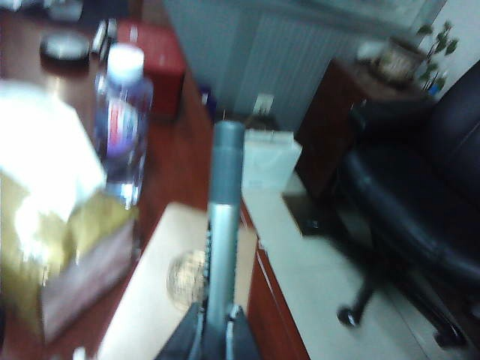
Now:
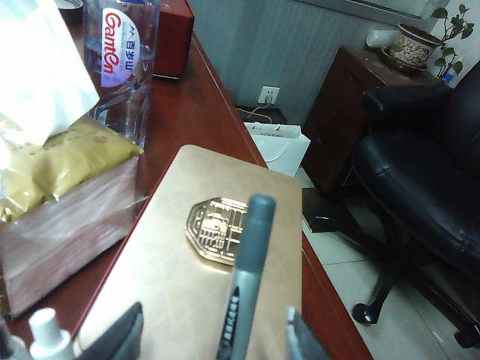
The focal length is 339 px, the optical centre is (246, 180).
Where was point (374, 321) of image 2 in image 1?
[357, 324]
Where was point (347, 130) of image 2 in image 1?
[337, 139]
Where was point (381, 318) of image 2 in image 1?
[364, 321]
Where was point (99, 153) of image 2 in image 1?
[107, 218]
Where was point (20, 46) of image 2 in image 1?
[50, 146]
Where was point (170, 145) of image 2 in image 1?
[163, 185]
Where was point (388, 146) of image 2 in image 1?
[371, 160]
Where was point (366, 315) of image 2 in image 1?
[349, 318]
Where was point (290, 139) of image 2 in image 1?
[283, 145]
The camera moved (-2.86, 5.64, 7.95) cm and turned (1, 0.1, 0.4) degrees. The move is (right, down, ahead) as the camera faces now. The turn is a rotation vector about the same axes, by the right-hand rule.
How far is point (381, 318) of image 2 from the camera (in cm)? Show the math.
In image 1: (364, 321)
Lens distortion: small
Corrected for the turn = (364, 321) rotated by (-1, -0.1, -0.4) degrees = (365, 327)
Parallax in x = 365 - 381 = -16 px
Pixels from centre = 365 - 246 = 119 px
Depth = (focal length × move right - pixels from centre × move ahead) / parallax = (339 × (-2.86) - 119 × 7.95) / (-16) = (-969.54 - 946.05) / (-16) = -1915.59 / (-16) = 119.7 cm
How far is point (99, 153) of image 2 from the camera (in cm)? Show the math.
In image 1: (107, 218)
Lens distortion: small
Corrected for the turn = (107, 218) rotated by (-1, -0.1, -0.4) degrees = (106, 225)
Parallax in y = 225 - 153 = 72 px
Pixels from centre = 225 - 180 = 45 px
Depth = (focal length × move down - pixels from centre × move ahead) / parallax = (339 × 5.64 - 45 × 7.95) / 72 = (1911.96 - 357.75) / 72 = 1554.21 / 72 = 21.6 cm
